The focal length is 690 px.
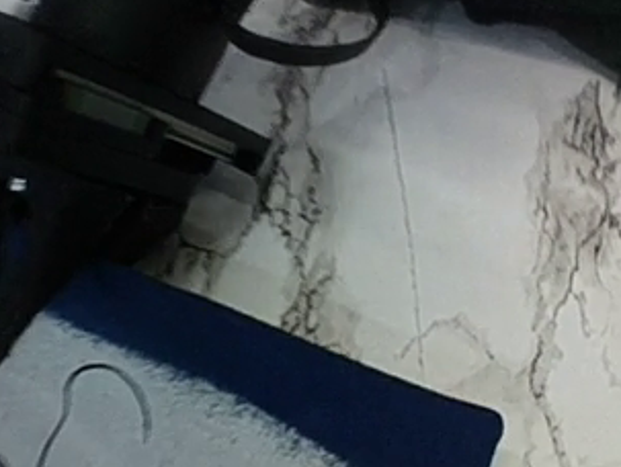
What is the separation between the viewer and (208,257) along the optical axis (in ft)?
0.759

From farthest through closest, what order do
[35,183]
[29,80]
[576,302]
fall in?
[576,302] → [35,183] → [29,80]

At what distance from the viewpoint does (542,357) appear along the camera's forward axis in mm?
205

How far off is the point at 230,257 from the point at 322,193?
39 mm

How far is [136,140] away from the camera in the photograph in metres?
0.173

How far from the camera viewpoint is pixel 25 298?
188mm

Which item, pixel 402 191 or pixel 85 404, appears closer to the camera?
pixel 85 404

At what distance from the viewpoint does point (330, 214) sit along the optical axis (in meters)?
0.237

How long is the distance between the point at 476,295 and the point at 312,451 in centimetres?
7.5

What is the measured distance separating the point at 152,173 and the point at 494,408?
0.120m

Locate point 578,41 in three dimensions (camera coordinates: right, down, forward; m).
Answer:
(0.111, -0.079, 0.264)

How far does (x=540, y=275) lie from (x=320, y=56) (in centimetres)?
12.1

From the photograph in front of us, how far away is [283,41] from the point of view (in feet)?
0.924

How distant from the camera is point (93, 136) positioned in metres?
0.162

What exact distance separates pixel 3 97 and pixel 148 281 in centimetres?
7.3

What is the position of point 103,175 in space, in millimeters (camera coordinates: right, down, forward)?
(-52, -15, 168)

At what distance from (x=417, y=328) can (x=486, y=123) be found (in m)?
0.088

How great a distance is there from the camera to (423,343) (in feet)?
0.689

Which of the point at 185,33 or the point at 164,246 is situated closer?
the point at 185,33

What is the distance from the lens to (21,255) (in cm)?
18.3

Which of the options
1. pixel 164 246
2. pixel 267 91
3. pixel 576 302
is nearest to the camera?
pixel 576 302

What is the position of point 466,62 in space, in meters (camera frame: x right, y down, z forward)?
(0.063, -0.069, 0.270)

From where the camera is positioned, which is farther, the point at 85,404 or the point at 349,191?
the point at 349,191
